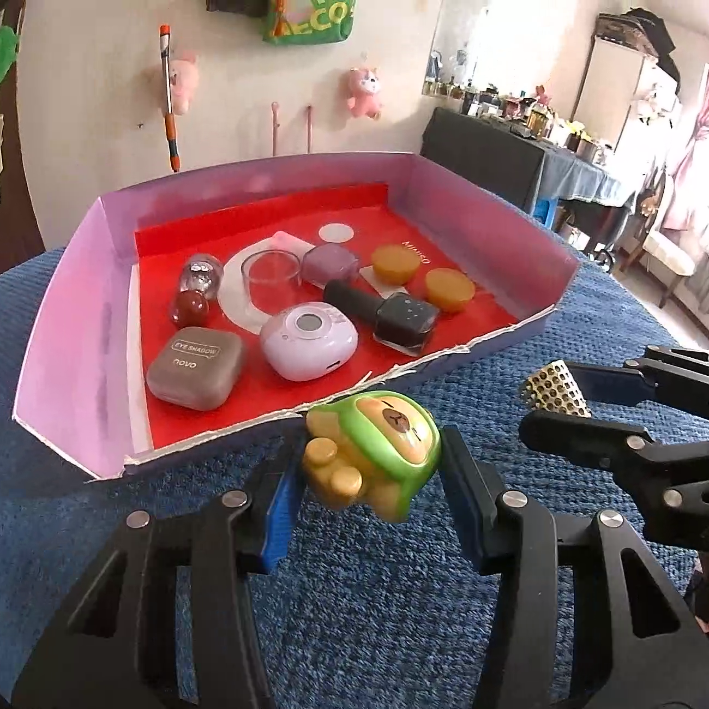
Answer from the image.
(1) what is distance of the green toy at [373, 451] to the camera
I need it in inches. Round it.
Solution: ~4 in
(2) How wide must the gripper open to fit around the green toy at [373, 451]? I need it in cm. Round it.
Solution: ~4 cm
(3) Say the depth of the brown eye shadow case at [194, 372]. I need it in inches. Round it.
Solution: ~6 in
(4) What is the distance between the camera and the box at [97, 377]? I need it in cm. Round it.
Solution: ~15 cm
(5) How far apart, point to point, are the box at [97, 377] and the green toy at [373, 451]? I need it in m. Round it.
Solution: ~0.17 m
